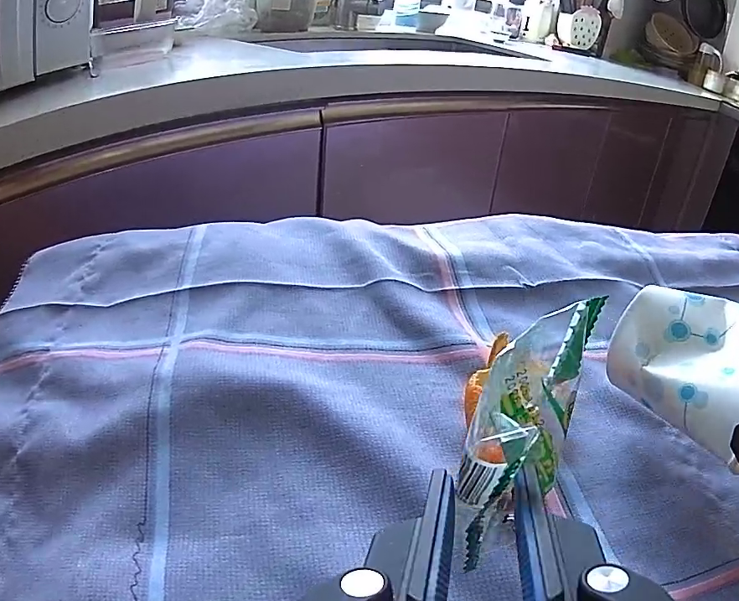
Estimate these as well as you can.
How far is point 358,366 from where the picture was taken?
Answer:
About 25.6 centimetres from the camera.
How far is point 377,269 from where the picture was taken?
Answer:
About 31.5 centimetres from the camera.
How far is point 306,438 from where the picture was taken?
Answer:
About 21.3 centimetres from the camera.
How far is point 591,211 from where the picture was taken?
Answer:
About 109.6 centimetres from the camera.
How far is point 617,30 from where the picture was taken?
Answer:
About 157.7 centimetres from the camera.
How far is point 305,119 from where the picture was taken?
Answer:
About 58.6 centimetres from the camera.
